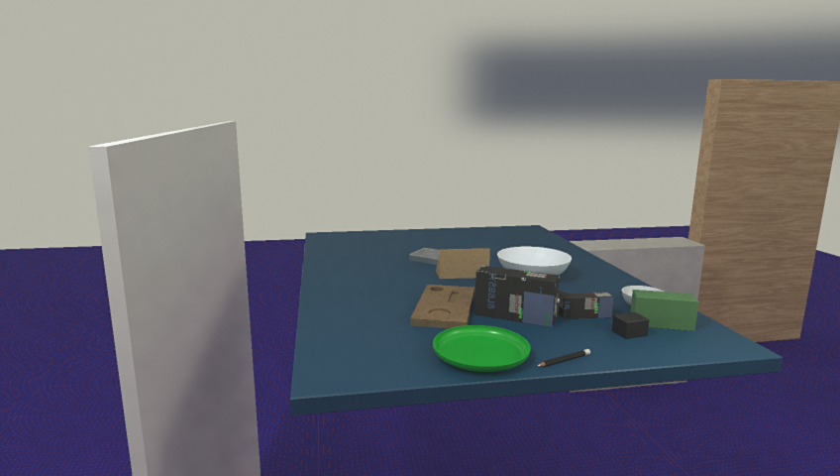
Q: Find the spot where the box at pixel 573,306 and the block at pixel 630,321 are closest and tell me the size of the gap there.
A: 59 mm.
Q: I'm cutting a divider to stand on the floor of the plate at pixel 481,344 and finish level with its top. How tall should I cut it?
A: 16 mm.
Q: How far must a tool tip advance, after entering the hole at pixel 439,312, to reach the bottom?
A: 5 mm.
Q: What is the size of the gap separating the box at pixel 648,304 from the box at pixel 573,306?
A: 36 mm.
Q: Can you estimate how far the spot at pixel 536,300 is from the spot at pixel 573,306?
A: 92 mm.
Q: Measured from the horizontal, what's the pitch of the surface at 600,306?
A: 90°.
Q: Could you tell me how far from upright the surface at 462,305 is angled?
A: 89°.
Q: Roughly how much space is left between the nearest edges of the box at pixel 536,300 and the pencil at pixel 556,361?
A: 118 mm.
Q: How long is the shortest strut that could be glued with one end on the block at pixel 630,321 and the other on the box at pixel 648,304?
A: 11 mm.
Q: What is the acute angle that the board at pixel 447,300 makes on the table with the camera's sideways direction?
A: 80°.
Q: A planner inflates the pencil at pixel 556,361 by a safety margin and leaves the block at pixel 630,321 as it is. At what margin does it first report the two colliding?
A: 107 mm.
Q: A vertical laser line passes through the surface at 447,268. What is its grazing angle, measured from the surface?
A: 0°.
